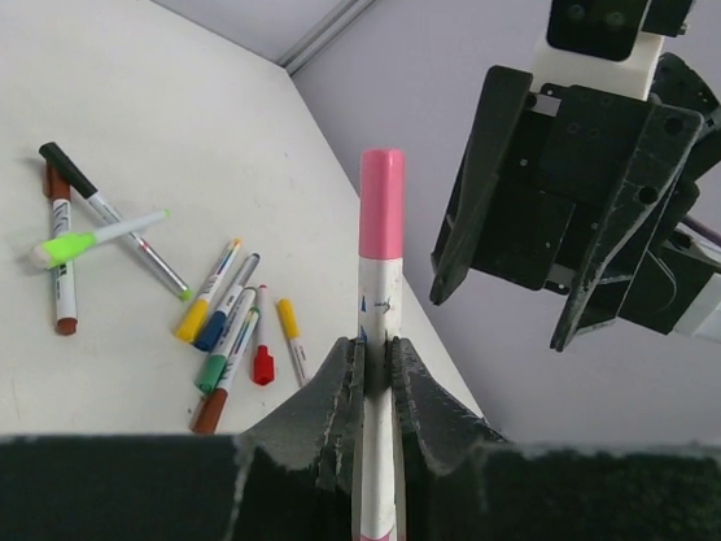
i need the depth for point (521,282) 10 in.
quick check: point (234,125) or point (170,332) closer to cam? Point (170,332).
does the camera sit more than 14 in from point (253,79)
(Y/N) Y.
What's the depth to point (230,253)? 18 in.
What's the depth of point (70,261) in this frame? 13 in.
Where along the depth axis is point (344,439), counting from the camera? 3 in.
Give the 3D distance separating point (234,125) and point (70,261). 13 in.
